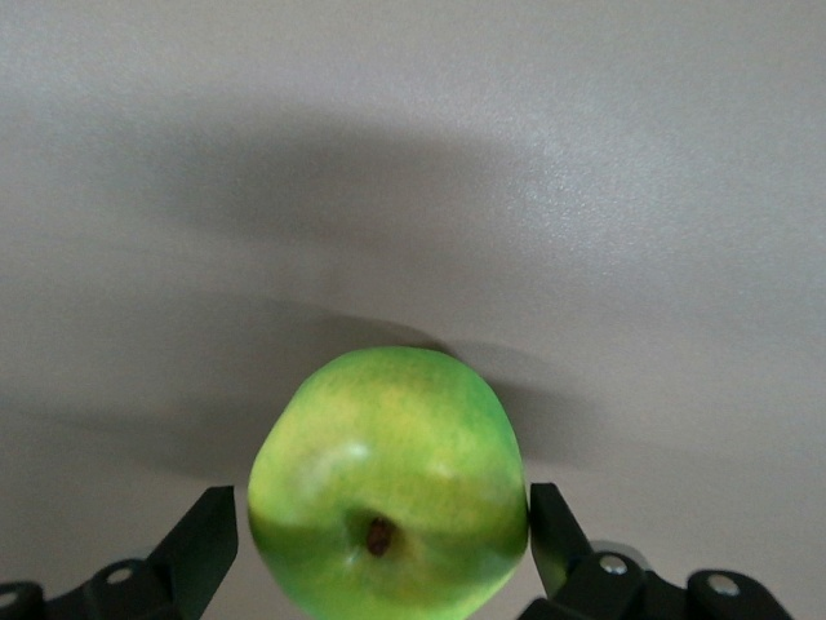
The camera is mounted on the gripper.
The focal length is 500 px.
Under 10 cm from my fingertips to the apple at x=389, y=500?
yes
